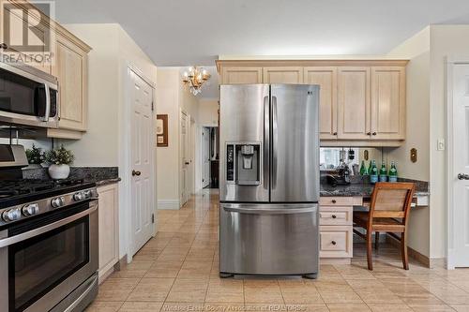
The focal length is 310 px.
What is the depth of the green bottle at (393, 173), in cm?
367.8
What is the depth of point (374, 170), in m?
3.851
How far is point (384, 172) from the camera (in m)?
3.805
